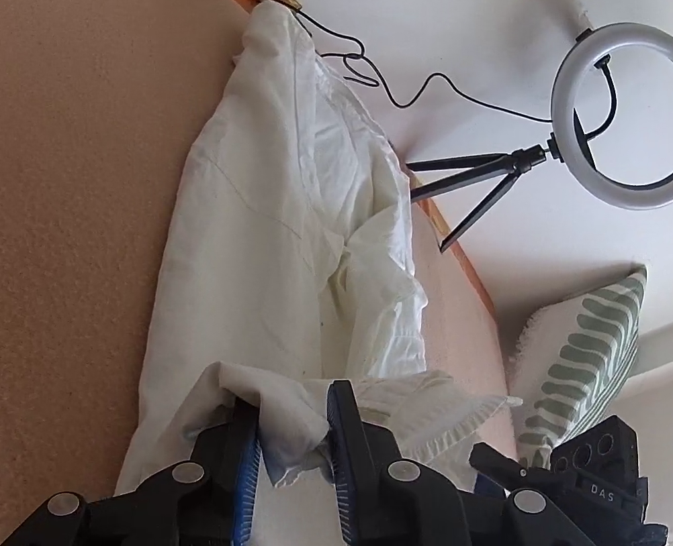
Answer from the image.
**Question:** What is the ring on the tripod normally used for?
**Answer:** Lighting for photos or videos

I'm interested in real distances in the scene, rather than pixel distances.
**Question:** Could you work out the distance between point (x=10, y=115) and point (x=455, y=269)?
**Answer:** 0.625 m

**Question:** From the camera's point of view, which is nearer: point (x=10, y=115) or the white garment at (x=277, y=217)?
**Answer:** point (x=10, y=115)

**Question:** Tell me the distance between the white garment at (x=277, y=217) and the leaf-patterned pillow at (x=586, y=351).
**Answer:** 0.907 m

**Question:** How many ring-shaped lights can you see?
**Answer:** There is one ring-shaped light.

**Question:** How far does the camera sit from the leaf-patterned pillow at (x=586, y=351)?
**Answer:** 0.831 m

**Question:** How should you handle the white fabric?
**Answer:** Grip it gently and avoid tearing it

